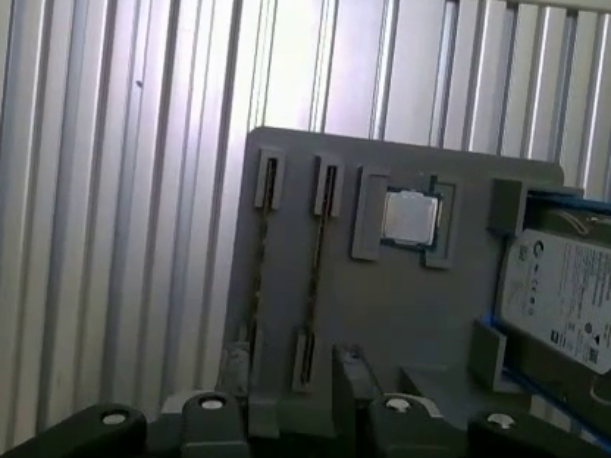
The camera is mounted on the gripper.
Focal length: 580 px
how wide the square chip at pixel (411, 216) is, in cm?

3.3 centimeters

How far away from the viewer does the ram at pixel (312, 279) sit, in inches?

14.5 inches

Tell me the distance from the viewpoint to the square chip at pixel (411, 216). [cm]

36.4 centimeters

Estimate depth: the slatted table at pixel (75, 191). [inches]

14.7 inches

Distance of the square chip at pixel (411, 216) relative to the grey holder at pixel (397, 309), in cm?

6.2 centimeters

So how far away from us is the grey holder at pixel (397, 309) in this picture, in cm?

37.5 centimeters

